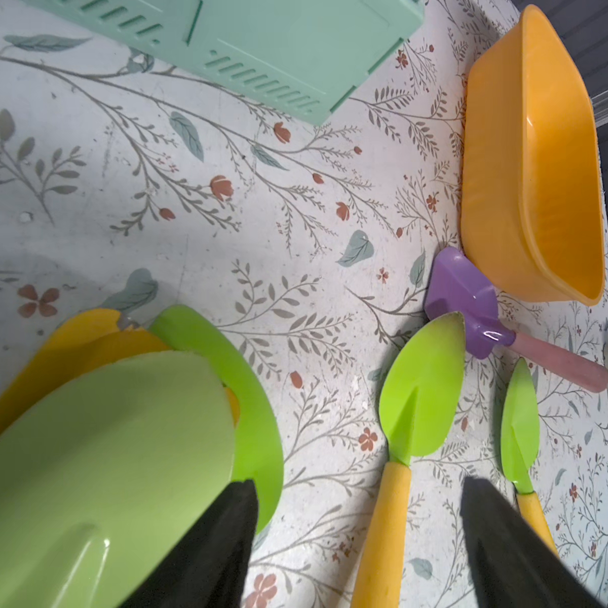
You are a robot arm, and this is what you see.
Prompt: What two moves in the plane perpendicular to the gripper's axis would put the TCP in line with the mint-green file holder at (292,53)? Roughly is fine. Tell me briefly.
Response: It's 29 mm to the left and 114 mm up.

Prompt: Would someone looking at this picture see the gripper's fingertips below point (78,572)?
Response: No.

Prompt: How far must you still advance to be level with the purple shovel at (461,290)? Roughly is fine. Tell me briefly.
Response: About 191 mm along the axis.

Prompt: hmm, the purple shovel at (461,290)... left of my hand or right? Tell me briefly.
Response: Right, as far as I can tell.

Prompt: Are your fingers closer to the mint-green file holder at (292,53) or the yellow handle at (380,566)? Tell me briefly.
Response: The yellow handle is closer.

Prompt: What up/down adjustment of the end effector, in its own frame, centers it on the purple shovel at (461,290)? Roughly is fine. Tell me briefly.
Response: It's 28 mm down.

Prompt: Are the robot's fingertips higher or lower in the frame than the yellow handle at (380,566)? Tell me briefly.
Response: The robot's fingertips are higher in the frame.

